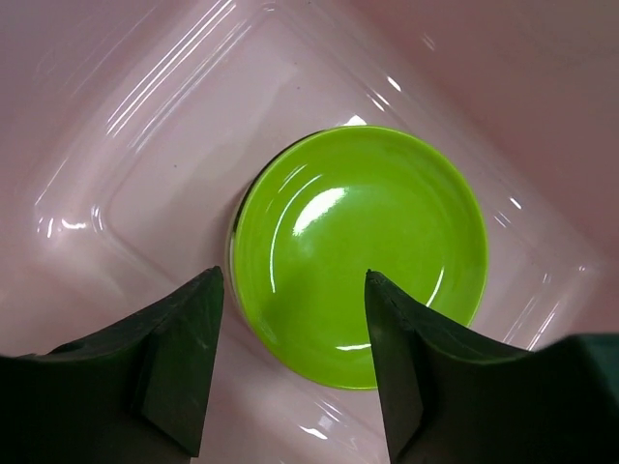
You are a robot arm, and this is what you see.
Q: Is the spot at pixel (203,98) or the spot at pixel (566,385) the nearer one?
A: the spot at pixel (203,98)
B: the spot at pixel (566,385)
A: B: the spot at pixel (566,385)
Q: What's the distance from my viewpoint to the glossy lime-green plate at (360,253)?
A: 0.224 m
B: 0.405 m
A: A: 0.224 m
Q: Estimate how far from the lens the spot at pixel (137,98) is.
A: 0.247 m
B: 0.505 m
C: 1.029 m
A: A: 0.247 m
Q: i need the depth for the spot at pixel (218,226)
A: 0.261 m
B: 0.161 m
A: A: 0.261 m
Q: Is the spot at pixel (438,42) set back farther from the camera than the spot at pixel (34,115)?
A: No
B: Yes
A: B: Yes
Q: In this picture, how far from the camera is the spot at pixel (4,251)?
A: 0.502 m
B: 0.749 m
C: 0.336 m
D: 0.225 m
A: D: 0.225 m
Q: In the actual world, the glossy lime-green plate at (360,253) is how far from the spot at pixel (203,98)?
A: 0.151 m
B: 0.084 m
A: A: 0.151 m
